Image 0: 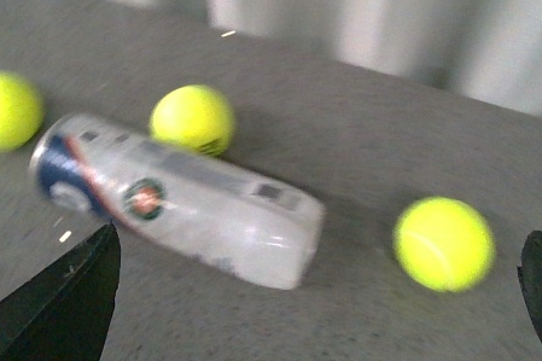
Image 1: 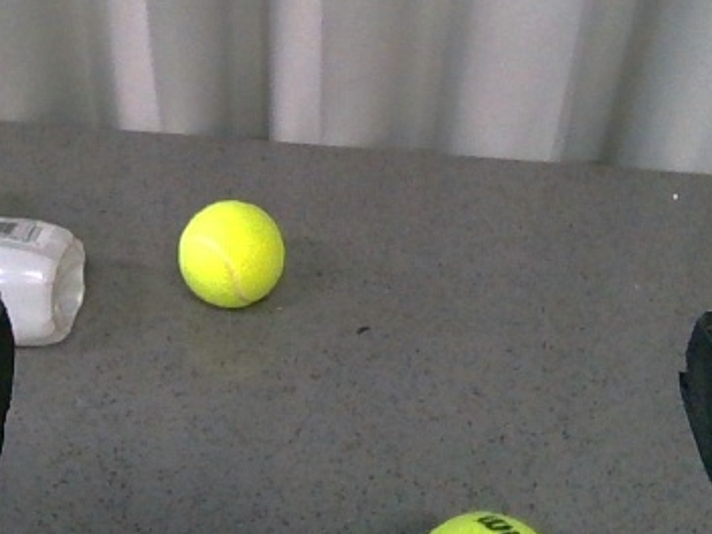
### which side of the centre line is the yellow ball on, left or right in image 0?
right

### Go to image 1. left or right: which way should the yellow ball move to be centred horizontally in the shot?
right

